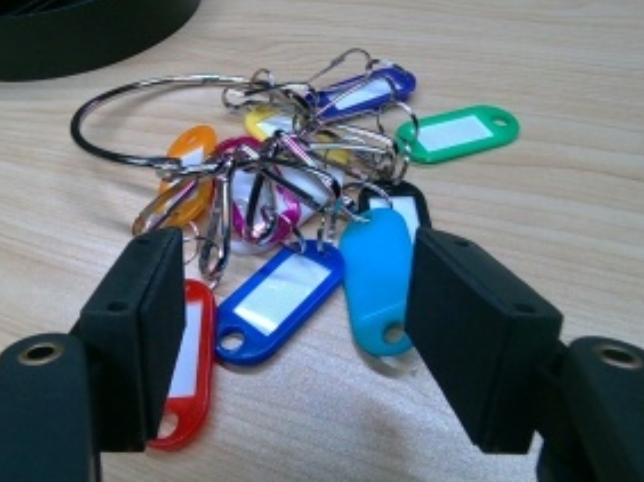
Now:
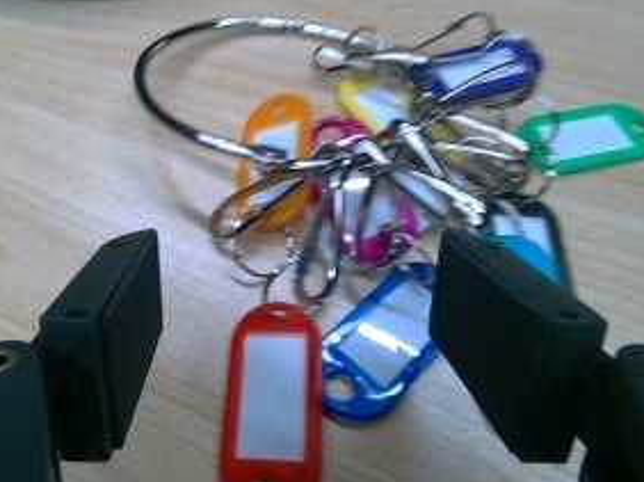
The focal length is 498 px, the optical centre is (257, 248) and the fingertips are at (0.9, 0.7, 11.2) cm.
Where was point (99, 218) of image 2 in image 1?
[44, 235]
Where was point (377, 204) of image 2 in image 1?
[264, 197]
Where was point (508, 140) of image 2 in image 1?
[378, 138]
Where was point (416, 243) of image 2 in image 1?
[296, 224]
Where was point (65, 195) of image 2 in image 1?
[18, 221]
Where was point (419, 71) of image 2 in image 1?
[311, 99]
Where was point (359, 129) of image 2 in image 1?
[253, 143]
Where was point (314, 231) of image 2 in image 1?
[213, 223]
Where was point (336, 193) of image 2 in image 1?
[226, 189]
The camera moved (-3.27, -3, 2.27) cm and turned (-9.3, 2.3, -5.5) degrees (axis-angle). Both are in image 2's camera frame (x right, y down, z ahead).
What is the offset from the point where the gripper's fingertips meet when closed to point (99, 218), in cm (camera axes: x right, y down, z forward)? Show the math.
Same point in image 1: (44, 235)
Lens distortion: small
Corrected for the turn = (44, 235) rotated by (9.3, -2.3, 5.5) degrees = (21, 130)
Disparity in y = 130 - 218 = -88 px
Pixels from centre = 130 - 248 = -118 px
Depth = (focal length * move down - pixels from centre * move ahead) / disparity = (498 * (-3) - (-118) * 2.27) / (-88) = (-1494 - (-267.86)) / (-88) = -1226.14 / (-88) = 13.9 cm
Right of the camera = (x - centre x) * depth / focal length = (99 - 257) * 13.9 / 498 = -4.4 cm
Down from the camera = (y - centre y) * depth / focal length = (218 - 248) * 13.9 / 498 = -0.8 cm
From the fingertips = (right, down, depth) - fingertips = (-4.4, -0.8, 13.9) - (0.9, 0.7, 11.2) = (-5.3, -1.5, 2.7) cm
Between the fingers? no
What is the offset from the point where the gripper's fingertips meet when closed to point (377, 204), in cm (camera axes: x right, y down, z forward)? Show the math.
Same point in image 1: (264, 197)
Lens distortion: small
Corrected for the turn = (264, 197) rotated by (9.3, -2.3, 5.5) degrees = (253, 113)
Disparity in x = 253 - 377 = -124 px
Pixels from centre = 253 - 257 = -4 px
Depth = (focal length * move right - pixels from centre * move ahead) / disparity = (498 * (-3.27) - (-4) * 2.27) / (-124) = (-1628.46 - (-9.08)) / (-124) = -1619.38 / (-124) = 13.1 cm
Right of the camera = (x - centre x) * depth / focal length = (377 - 257) * 13.1 / 498 = 3.2 cm
Down from the camera = (y - centre y) * depth / focal length = (204 - 248) * 13.1 / 498 = -1.2 cm
From the fingertips = (right, down, depth) - fingertips = (3.2, -1.2, 13.1) - (0.9, 0.7, 11.2) = (2.3, -1.9, 1.9) cm
Between the fingers? no
